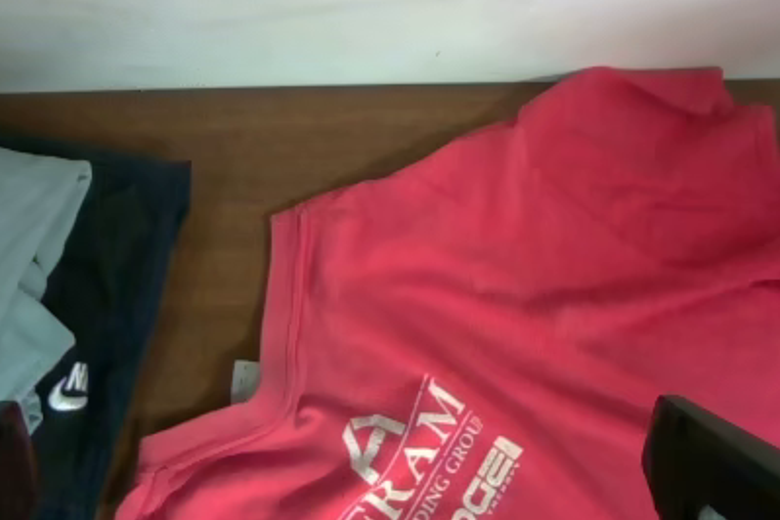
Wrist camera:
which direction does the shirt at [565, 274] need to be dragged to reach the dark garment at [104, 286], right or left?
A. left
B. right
A
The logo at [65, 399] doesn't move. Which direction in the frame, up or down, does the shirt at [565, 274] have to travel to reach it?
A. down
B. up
A
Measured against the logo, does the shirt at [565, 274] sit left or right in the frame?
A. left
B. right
B
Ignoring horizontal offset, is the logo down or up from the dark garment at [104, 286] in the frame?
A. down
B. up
A
